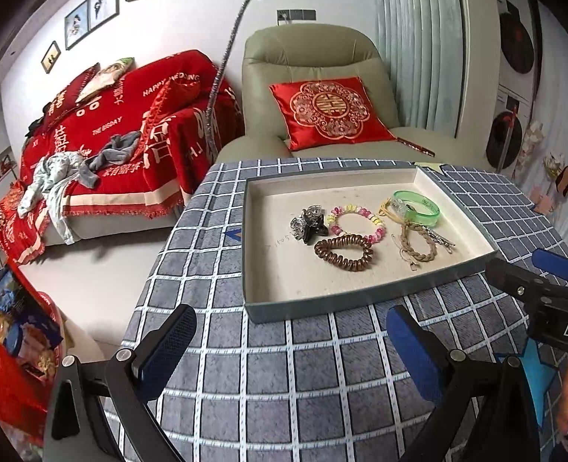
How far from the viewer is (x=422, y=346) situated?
0.07 metres

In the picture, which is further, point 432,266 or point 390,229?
point 390,229

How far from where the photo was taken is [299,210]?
0.31m

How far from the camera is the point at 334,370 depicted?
155mm

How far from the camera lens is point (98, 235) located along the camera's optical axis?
987mm

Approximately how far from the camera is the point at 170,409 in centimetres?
13.2

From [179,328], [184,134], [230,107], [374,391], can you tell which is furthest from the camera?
[230,107]

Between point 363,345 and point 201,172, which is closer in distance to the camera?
point 363,345

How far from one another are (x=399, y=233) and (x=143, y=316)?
31.4 centimetres

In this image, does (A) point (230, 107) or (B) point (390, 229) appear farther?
(A) point (230, 107)

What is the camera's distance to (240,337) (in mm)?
186

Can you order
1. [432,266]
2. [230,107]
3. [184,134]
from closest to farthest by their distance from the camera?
[432,266]
[184,134]
[230,107]

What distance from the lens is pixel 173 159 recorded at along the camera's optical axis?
2.389ft

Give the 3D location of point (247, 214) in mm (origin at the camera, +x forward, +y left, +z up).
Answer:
(279, 45, 20)

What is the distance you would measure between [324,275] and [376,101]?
3.454ft

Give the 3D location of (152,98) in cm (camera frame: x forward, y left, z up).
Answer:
(108.4, 82.5, 83.5)

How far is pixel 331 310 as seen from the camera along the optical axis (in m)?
0.19

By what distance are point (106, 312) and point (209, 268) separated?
1.01 meters

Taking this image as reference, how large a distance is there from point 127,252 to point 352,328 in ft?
4.36

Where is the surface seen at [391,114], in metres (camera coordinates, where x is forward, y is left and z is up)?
(0.963, -0.538, 0.594)

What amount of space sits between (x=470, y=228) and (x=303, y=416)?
293mm

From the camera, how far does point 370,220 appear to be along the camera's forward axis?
0.28m

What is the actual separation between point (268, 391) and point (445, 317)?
0.581 ft
